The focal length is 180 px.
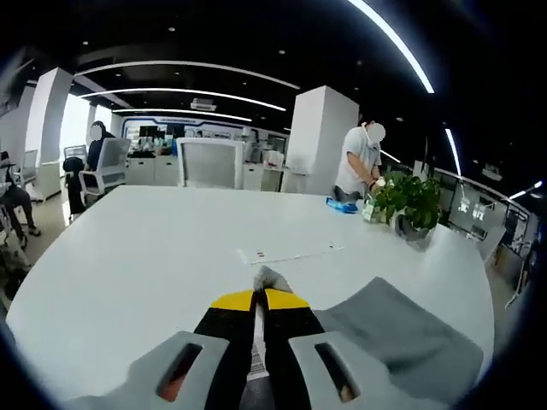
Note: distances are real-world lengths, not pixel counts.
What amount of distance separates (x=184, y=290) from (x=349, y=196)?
2.760 feet

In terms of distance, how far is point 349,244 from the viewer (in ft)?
1.583

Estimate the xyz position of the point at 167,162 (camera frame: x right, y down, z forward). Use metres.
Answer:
(-1.289, -0.596, 2.109)

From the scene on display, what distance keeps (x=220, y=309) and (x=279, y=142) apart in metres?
6.545

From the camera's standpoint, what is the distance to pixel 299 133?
11.921 feet

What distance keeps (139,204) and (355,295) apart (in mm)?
650

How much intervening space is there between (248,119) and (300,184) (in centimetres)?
393.4

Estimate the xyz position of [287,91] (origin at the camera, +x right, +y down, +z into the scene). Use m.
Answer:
(0.576, -2.990, 3.972)

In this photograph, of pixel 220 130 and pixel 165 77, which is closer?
pixel 165 77

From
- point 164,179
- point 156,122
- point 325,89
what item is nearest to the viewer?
point 164,179

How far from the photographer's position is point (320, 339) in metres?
0.052

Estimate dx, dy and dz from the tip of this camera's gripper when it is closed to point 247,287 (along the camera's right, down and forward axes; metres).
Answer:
(-0.026, 0.075, 0.142)

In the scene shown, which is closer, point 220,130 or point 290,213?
point 290,213

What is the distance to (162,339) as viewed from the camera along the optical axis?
13.9cm

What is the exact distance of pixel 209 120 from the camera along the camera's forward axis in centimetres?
570.0

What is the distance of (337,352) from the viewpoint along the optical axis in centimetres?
4.4

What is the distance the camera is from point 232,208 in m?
0.628

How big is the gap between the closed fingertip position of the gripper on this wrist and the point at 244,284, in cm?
16.7

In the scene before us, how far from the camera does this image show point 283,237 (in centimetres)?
46.8

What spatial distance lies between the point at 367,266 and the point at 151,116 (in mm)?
7188

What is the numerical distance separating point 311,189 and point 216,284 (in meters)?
3.169

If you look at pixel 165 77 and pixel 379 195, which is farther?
pixel 165 77

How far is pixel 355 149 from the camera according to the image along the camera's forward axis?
4.799 feet

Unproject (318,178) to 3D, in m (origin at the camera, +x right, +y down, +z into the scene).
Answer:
(0.985, -0.534, 3.245)

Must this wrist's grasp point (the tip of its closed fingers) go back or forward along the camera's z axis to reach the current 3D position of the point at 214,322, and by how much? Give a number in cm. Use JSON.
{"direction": "back", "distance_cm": 5.8}

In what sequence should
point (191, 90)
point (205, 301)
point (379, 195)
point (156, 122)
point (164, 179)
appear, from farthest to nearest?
point (156, 122)
point (191, 90)
point (164, 179)
point (379, 195)
point (205, 301)

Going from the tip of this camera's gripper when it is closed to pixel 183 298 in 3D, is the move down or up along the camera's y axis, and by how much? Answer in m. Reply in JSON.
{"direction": "down", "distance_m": 0.077}
